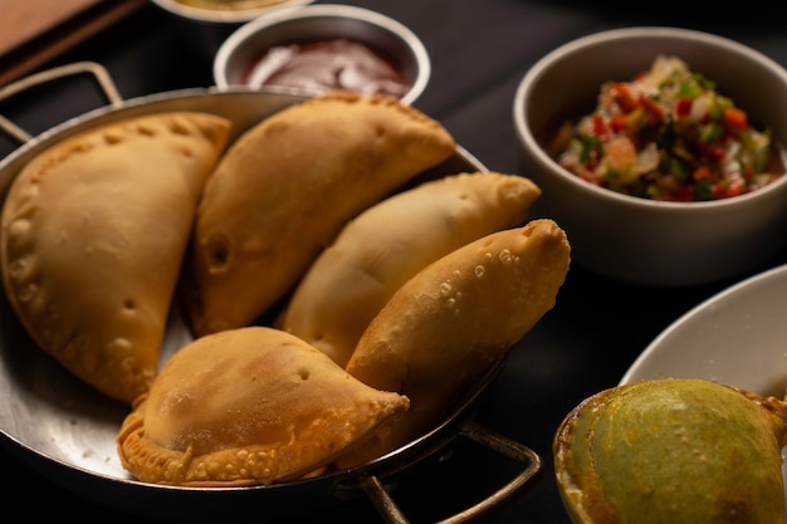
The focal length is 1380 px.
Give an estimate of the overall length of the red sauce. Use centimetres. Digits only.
7.5
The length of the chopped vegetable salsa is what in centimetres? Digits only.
9.9
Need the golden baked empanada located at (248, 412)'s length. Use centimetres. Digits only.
10.2
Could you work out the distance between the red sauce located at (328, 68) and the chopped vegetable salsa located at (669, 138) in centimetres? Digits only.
19.4
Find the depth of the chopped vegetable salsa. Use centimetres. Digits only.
61.2
